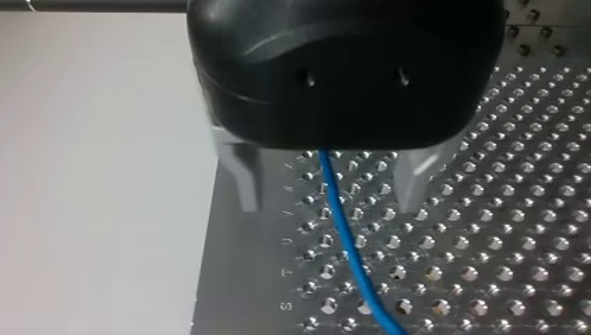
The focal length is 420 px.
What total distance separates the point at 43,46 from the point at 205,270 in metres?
0.347

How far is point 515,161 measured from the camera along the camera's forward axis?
0.295 m

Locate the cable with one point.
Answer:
(344, 237)

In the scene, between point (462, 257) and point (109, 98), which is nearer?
point (462, 257)

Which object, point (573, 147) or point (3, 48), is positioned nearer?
point (573, 147)

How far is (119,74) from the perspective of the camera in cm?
40.9

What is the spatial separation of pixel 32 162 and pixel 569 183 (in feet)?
1.304

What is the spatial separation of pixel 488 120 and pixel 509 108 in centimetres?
2.5

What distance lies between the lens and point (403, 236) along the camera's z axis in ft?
0.838

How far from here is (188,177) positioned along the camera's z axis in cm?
32.6

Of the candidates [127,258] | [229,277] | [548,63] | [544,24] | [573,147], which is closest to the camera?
[229,277]

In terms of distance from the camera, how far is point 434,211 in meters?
0.267

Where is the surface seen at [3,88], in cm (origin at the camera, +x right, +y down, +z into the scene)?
(-27.8, -8.6, 39.6)

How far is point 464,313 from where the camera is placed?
0.742 feet

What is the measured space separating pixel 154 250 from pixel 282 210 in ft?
0.309

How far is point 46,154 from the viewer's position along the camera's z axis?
345 mm

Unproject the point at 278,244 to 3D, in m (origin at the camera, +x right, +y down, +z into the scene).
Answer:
(-0.013, 0.038, 0.252)

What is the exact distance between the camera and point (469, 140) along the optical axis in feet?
1.006
